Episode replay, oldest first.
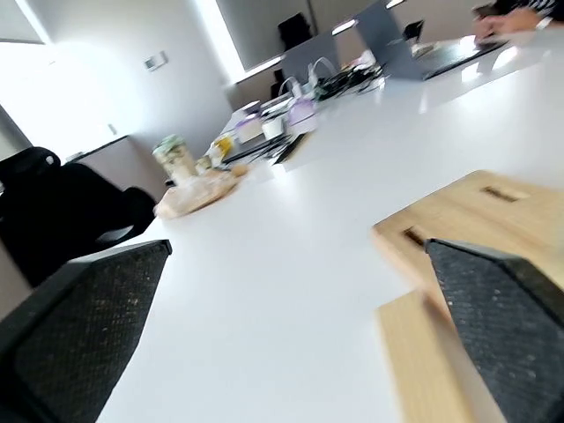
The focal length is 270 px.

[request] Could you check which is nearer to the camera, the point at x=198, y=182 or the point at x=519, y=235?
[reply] the point at x=519, y=235
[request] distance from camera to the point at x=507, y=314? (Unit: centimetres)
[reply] ~6.0 centimeters
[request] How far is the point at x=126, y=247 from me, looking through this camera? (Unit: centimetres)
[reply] ~8.2 centimeters
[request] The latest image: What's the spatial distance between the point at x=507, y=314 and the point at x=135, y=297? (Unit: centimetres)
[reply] ~9.5 centimeters
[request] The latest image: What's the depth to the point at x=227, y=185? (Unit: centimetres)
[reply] ~66.8 centimeters
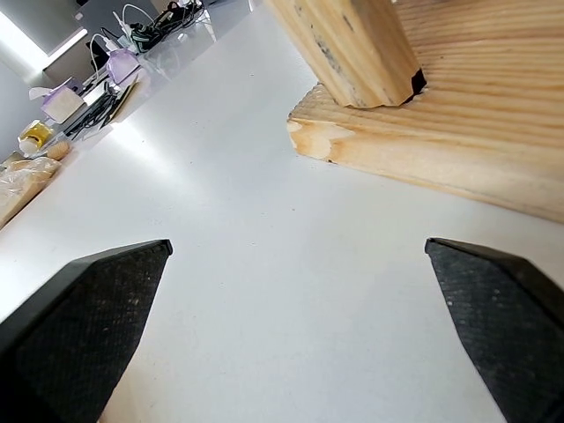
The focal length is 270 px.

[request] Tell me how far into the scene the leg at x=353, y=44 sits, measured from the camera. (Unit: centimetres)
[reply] ~10.8 centimeters
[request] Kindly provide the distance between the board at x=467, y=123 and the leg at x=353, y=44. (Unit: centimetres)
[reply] ~5.5 centimeters
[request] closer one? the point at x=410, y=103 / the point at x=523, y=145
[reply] the point at x=523, y=145
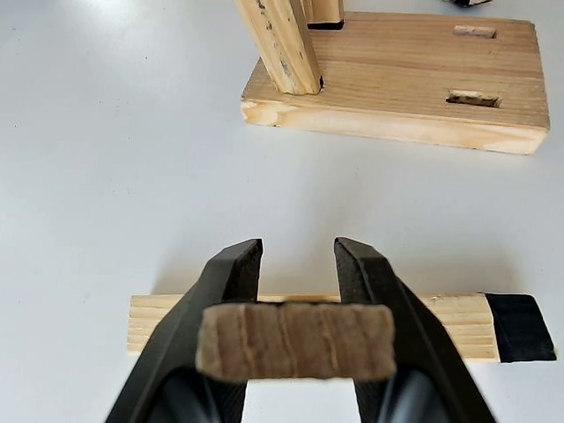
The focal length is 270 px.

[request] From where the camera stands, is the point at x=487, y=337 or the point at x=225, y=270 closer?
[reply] the point at x=225, y=270
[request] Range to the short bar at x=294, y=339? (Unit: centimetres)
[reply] ~5.3 centimeters
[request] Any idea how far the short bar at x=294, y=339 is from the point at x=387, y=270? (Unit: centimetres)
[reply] ~3.2 centimeters
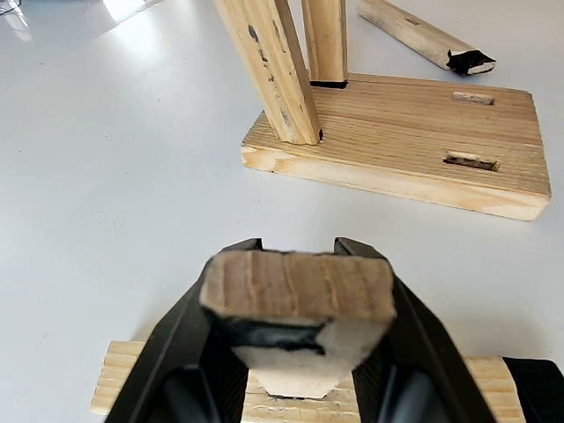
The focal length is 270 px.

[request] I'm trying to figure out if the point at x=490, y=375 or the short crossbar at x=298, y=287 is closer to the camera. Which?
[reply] the short crossbar at x=298, y=287
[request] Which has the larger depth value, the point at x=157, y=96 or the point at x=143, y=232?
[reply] the point at x=157, y=96
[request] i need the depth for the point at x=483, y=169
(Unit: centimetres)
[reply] ~18.0 centimeters
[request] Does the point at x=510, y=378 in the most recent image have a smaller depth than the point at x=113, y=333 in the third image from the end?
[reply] no
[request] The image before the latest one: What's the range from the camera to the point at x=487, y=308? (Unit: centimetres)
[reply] ~14.7 centimeters
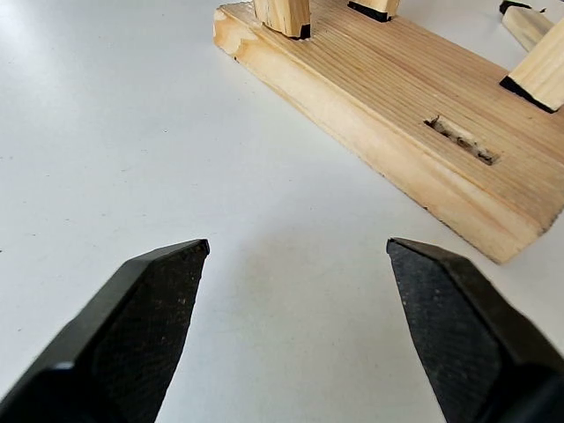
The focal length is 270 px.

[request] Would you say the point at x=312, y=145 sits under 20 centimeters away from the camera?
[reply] yes
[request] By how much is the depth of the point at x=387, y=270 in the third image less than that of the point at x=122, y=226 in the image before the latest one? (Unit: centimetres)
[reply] 12.5 centimeters
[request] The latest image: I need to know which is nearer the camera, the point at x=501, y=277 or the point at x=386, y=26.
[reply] the point at x=501, y=277
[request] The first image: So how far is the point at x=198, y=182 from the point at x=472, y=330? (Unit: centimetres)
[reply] ~66.7 centimeters
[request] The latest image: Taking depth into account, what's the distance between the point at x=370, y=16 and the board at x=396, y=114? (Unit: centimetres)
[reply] ~13.0 centimeters
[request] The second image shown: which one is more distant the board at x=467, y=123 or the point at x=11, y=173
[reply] the point at x=11, y=173
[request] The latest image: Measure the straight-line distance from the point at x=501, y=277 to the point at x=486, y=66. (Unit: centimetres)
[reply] ~16.6 centimeters
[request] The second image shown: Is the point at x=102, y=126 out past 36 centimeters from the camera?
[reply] yes
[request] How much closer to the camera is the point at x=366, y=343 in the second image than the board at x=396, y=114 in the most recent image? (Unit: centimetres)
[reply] 4.8 centimeters
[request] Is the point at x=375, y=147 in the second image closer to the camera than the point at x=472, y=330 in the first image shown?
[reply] no
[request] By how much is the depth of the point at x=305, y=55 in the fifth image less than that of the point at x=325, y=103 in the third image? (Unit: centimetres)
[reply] 4.4 centimeters
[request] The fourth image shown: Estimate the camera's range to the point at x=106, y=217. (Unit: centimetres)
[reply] ~20.1 centimeters
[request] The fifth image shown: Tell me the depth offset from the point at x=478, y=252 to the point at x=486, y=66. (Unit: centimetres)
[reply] ~6.4 centimeters
